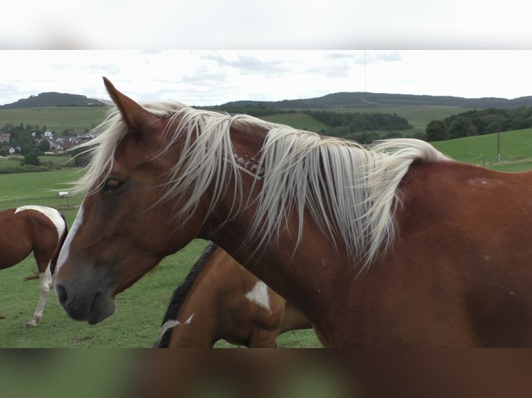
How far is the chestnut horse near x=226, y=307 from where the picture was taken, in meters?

2.710 m

